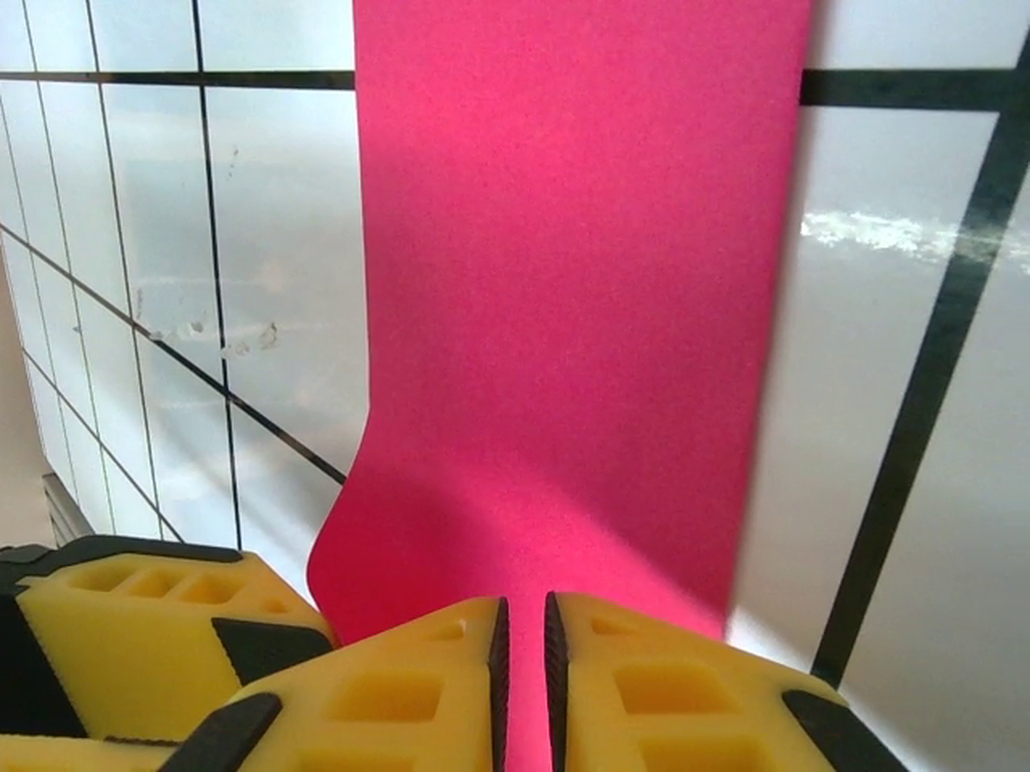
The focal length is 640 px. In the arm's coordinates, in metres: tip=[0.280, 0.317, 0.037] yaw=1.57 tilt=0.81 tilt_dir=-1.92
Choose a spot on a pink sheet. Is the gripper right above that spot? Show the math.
Pink sheet: pixel (576, 160)
Where the gripper would land: (624, 570)
Offset right in the picture ≈ -0.008 m
Offset up in the picture ≈ 0.068 m
Picture right, in the arm's axes = (cos(yaw), sin(yaw)) = (cos(1.57), sin(1.57)) = (0.001, 1.000)
Picture up, in the arm's axes = (-sin(yaw), cos(yaw)) = (-1.000, 0.001)
Move = offset right × picture right + offset up × picture up = -0.008 × (0.001, 1.000) + 0.068 × (-1.000, 0.001) = (-0.068, -0.008) m
Goal = tip + move = (0.280, 0.317) + (-0.068, -0.008) = (0.212, 0.309) m
Distance to move = √((-0.068)² + (-0.008)²) = 0.068 m
Lined up (within 0.02 m)? 0.068 ≥ 0.02, so no
